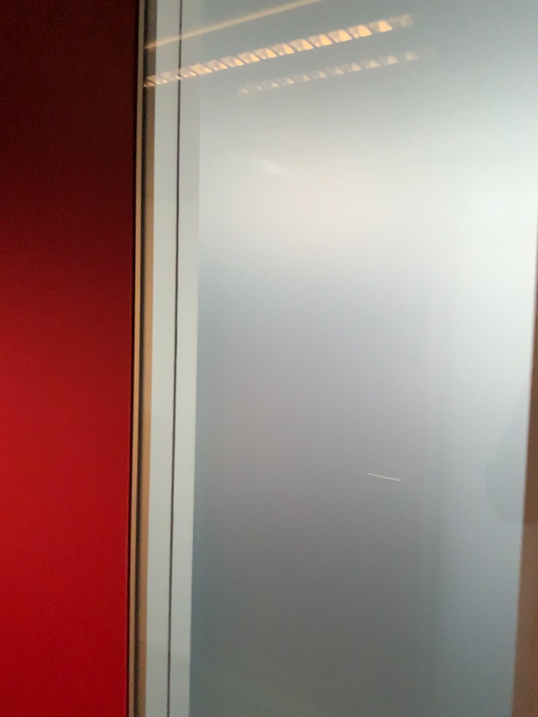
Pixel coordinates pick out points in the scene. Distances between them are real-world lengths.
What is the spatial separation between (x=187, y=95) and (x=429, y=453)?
536 millimetres

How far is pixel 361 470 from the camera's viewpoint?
69 cm

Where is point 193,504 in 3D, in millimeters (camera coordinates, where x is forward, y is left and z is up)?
(812, 102, -209)

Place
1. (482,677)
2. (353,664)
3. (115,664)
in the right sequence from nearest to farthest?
(482,677)
(353,664)
(115,664)

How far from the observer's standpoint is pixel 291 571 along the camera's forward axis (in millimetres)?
739

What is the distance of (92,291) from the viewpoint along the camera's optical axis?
761mm

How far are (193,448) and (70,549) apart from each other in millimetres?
212

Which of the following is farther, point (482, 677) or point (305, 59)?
point (305, 59)

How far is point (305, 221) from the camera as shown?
716 millimetres

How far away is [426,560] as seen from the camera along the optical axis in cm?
65

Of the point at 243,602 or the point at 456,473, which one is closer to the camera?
the point at 456,473

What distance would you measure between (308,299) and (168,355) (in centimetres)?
19

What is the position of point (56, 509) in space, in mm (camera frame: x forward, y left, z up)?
(813, 289, -217)

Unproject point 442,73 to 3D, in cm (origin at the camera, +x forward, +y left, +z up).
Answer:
(62, -18, 29)

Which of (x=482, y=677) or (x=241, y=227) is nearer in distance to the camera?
(x=482, y=677)

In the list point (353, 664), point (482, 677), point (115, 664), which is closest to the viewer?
point (482, 677)

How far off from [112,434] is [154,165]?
0.33 meters

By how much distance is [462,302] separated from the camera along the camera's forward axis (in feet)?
2.04

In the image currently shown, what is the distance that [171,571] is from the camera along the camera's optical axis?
79 centimetres

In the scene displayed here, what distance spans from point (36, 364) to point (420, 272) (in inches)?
20.8

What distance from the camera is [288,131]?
0.72 metres

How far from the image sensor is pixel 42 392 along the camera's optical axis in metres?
0.82

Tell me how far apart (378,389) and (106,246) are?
1.24 ft
